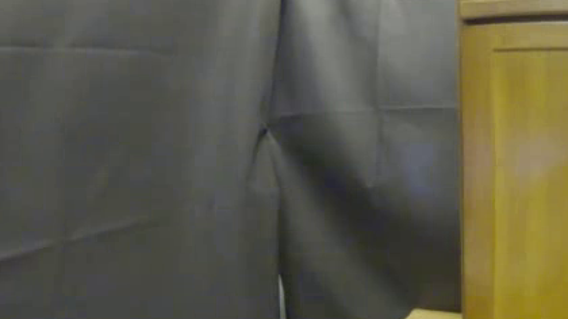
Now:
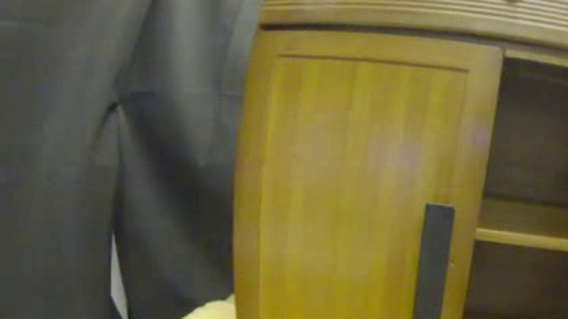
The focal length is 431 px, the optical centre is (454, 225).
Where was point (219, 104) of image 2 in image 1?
[383, 120]
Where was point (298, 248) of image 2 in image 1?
[541, 252]
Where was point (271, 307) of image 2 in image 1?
[506, 318]
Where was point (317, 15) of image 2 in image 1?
[527, 6]
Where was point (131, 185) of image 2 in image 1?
[294, 210]
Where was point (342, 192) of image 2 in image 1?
out of view
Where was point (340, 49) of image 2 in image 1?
[561, 39]
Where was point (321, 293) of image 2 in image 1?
[567, 299]
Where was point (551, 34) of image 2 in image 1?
out of view
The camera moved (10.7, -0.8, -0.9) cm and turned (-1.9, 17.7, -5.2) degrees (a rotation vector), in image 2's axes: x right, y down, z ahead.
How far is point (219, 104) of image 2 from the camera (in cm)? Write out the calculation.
Same point in image 1: (383, 120)
Lens distortion: too large to triangulate
Depth ≈ 71.2 cm
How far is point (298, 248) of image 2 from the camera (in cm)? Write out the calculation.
Same point in image 1: (541, 252)
Lens distortion: too large to triangulate
Depth ≈ 39.4 cm
